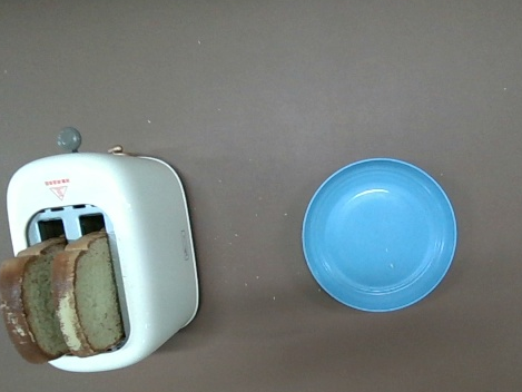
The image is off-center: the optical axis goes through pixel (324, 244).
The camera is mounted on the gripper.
Operator: Relative to the camera, where is the toaster? Axes are x right, y down, z forward; units are meters.
Robot: (-0.243, -0.048, 0.416)
Operator: Find the slice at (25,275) in the camera frame (x right, y down, z forward) and report its coordinates in meters.
Robot: (-0.257, 0.027, 0.368)
